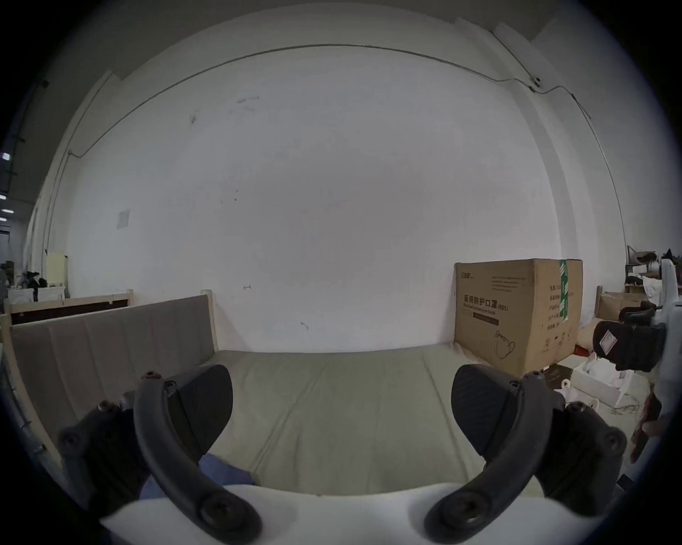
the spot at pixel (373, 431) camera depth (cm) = 45.3
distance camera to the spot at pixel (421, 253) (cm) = 111.7
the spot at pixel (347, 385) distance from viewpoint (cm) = 73.4
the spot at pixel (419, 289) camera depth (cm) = 112.1
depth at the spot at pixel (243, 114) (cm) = 107.8
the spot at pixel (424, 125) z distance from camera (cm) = 109.3
